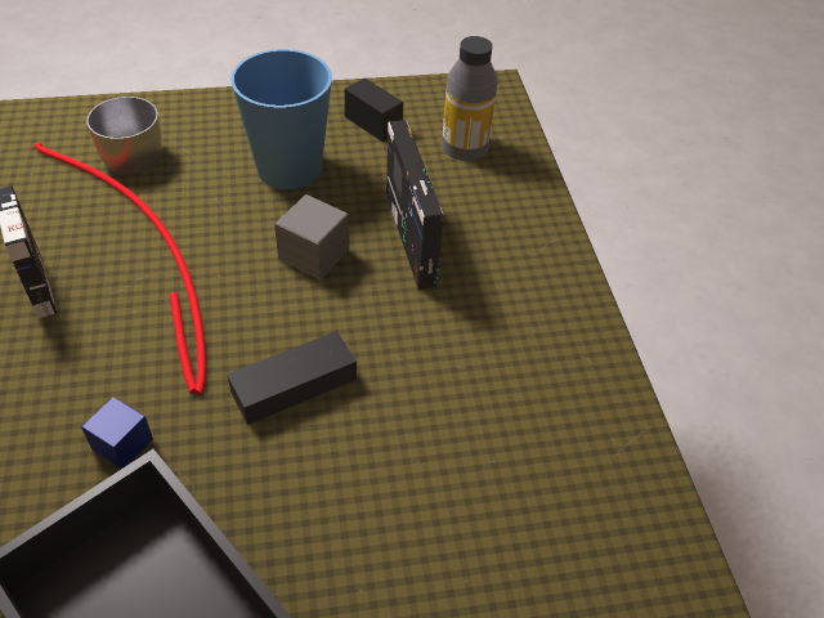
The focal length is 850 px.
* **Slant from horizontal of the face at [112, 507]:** 90 degrees
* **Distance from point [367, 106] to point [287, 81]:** 8.9 centimetres
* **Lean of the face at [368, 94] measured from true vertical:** 89 degrees
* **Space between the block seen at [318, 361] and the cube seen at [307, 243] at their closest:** 7.8 centimetres
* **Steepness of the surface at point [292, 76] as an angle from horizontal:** 82 degrees
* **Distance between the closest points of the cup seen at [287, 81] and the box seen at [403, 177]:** 6.0 centimetres
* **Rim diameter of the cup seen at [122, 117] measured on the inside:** 6.3 centimetres
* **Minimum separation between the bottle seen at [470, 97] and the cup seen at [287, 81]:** 11.5 centimetres
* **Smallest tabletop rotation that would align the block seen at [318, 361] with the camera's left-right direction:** 29 degrees
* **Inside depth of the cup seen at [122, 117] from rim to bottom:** 4.5 centimetres
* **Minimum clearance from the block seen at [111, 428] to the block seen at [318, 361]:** 6.6 centimetres
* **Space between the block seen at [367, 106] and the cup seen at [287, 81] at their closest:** 6.0 centimetres
